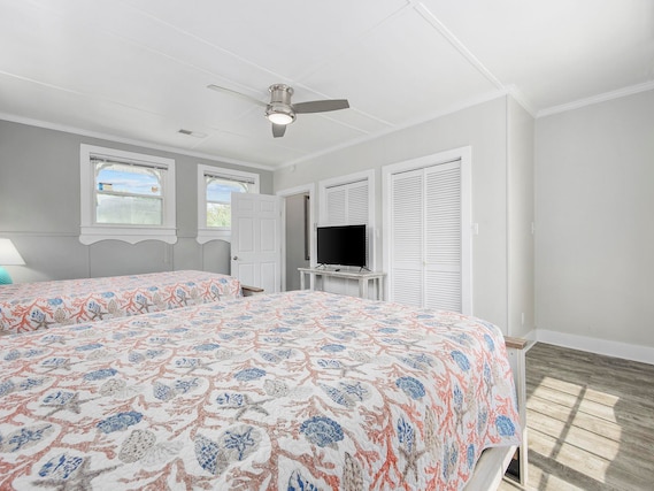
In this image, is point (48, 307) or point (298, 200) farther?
point (298, 200)

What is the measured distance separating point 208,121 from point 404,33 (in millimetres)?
2462

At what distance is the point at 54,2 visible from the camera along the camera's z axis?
1928mm

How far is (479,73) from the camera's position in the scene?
2.73 metres

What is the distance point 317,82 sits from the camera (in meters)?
2.82

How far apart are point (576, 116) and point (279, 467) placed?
426cm

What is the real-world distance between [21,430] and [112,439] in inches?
8.2

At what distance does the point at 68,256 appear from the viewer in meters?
3.91

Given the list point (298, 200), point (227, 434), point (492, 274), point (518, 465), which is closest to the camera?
point (227, 434)

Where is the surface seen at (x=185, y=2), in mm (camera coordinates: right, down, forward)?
(-862, -1482, 1925)

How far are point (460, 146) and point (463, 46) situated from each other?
3.76 ft

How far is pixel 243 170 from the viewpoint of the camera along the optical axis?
554 cm

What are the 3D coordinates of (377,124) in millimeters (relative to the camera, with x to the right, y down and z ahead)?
(630, -1494, 3867)

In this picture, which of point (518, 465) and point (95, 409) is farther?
point (518, 465)

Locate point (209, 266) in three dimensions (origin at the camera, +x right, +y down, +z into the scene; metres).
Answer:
(-1.90, 0.34, 5.12)

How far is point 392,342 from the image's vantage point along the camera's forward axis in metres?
1.17

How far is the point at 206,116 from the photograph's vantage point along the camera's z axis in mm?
3586

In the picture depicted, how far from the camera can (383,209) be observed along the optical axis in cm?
410

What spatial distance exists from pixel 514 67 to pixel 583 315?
8.52 ft

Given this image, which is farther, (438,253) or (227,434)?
(438,253)

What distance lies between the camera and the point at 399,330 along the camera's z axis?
4.33 feet

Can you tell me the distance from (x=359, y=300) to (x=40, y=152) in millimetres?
4262

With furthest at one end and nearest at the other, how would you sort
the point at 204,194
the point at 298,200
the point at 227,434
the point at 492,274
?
1. the point at 298,200
2. the point at 204,194
3. the point at 492,274
4. the point at 227,434
